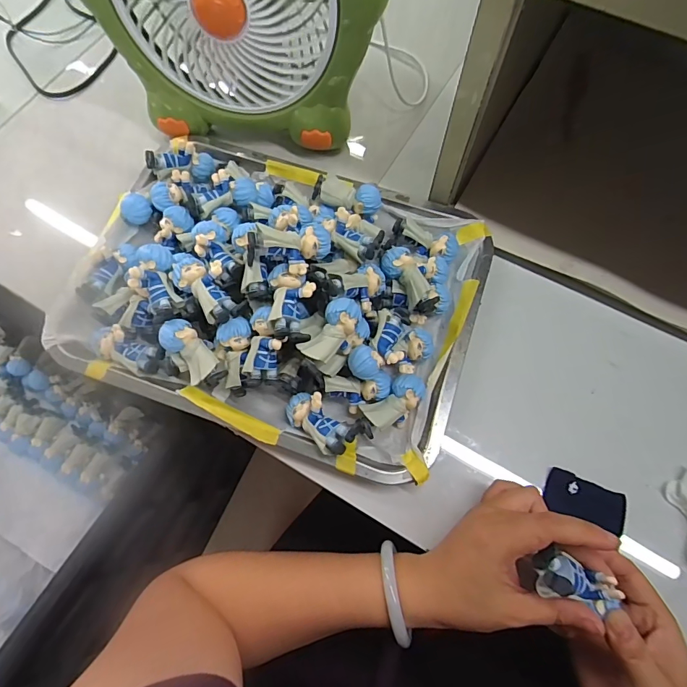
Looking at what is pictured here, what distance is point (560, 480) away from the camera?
1.102ft

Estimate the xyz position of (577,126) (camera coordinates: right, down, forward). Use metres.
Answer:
(0.395, -0.367, 0.717)

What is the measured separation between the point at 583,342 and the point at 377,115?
33.5 cm

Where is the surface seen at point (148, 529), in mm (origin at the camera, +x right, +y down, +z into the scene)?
(-278, 266, 606)

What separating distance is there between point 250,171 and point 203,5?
0.442ft

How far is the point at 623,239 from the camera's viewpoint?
66.9 centimetres

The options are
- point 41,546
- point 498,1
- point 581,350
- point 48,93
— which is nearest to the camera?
point 498,1

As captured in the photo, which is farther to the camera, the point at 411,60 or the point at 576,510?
the point at 411,60

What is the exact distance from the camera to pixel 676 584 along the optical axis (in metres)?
0.316

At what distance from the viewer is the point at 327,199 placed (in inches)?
15.43

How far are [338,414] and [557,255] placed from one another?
0.251 meters

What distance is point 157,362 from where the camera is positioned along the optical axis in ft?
1.194

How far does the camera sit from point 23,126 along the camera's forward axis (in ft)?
1.518

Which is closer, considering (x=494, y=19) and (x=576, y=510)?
(x=494, y=19)

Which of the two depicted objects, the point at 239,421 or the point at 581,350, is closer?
the point at 239,421

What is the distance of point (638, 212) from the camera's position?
24.08 inches

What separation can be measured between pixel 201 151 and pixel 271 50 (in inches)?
4.57

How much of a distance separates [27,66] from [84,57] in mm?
66

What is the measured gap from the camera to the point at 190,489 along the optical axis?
64.6cm

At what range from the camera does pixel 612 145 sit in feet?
2.112

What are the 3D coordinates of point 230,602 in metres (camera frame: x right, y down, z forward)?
(-0.082, 0.188, 0.308)

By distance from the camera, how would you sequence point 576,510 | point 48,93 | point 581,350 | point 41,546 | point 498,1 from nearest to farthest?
point 498,1 → point 576,510 → point 581,350 → point 48,93 → point 41,546

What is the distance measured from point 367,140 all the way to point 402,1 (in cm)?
18.6
